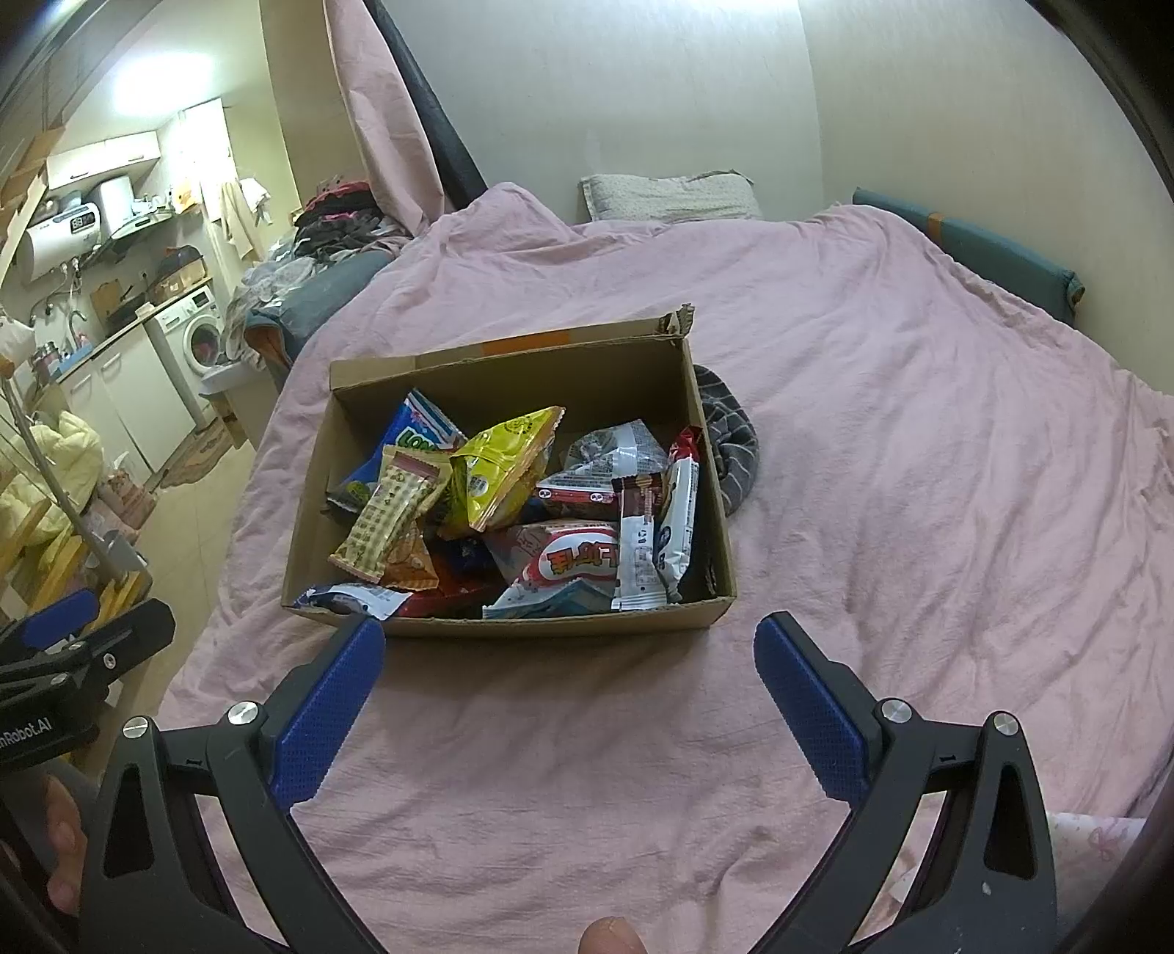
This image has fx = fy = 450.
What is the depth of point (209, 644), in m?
0.30
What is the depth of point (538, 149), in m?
1.28
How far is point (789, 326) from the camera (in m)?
0.56
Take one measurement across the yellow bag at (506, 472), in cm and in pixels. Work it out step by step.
Physical span ≈ 5.7 cm
Endpoints: (452, 455), (537, 482)
Span in pixels = √((537 - 452)² + (482 - 455)²) = 89 px
